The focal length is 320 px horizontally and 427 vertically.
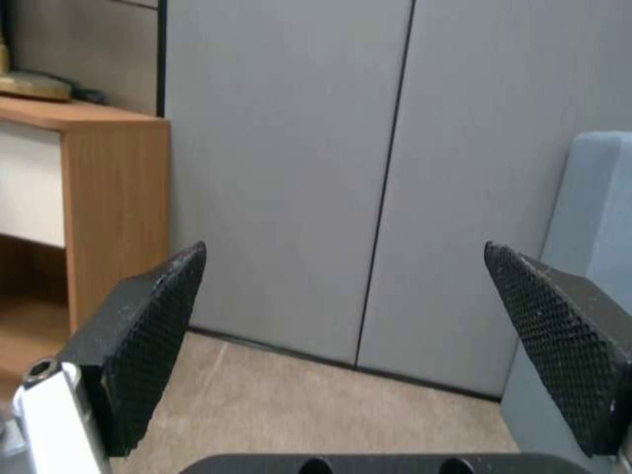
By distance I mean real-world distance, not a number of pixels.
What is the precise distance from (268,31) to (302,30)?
0.249 feet

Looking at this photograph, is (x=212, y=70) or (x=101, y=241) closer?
(x=101, y=241)

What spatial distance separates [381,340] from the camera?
2.939 ft

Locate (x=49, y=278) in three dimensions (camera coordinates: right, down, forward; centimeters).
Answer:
(-74.0, 8.5, 87.9)

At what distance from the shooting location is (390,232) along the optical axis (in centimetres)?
80.6

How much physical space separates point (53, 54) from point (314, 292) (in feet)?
2.629

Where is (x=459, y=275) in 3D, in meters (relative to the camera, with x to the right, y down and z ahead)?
(0.359, 0.071, 0.808)

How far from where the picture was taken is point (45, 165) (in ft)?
1.651

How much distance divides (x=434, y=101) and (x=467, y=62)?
86mm

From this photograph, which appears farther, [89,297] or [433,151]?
[433,151]

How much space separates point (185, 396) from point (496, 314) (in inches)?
30.65

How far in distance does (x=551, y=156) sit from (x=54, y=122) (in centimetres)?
93.8

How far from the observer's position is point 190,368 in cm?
80.5

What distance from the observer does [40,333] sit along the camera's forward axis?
70.9 centimetres

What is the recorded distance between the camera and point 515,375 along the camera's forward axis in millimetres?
839

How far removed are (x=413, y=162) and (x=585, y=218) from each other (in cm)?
37.8

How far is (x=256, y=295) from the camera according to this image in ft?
2.970

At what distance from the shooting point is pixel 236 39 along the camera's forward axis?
72.4 centimetres

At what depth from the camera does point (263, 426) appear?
2.317 ft

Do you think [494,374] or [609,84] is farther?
[494,374]

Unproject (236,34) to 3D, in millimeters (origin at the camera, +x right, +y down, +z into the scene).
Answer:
(-182, -345, 721)
